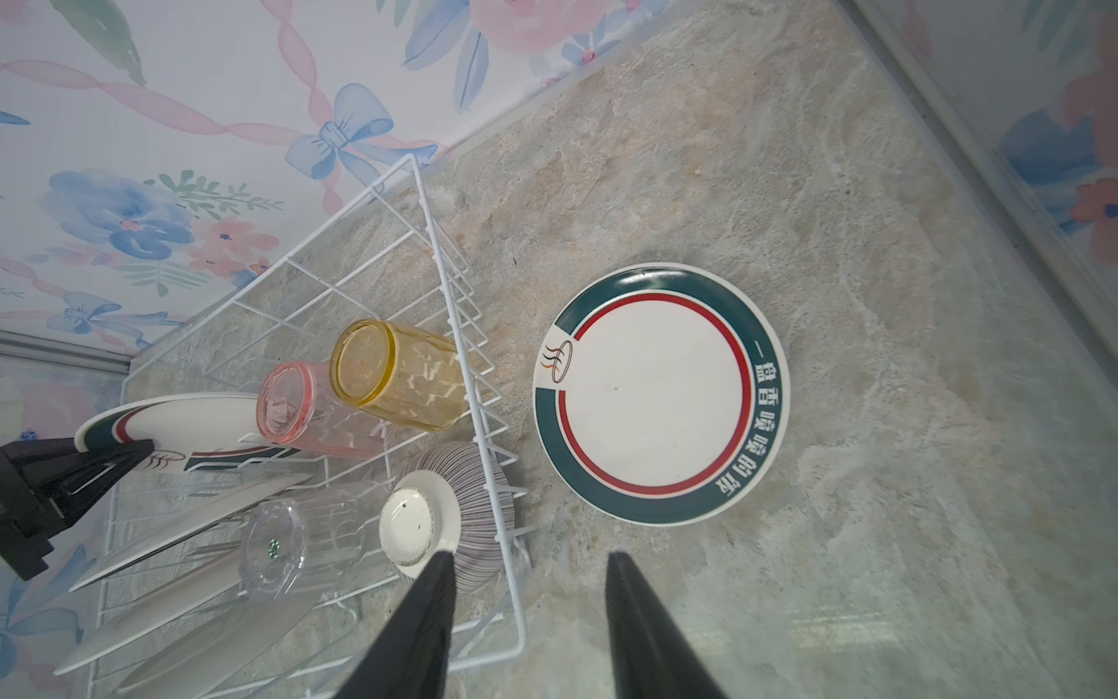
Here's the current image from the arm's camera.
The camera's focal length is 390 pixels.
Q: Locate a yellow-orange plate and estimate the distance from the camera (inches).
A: I don't see any yellow-orange plate in this image.
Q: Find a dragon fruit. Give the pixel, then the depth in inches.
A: I don't see the dragon fruit anywhere in the frame.
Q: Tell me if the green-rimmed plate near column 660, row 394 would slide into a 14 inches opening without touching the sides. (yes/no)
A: Yes
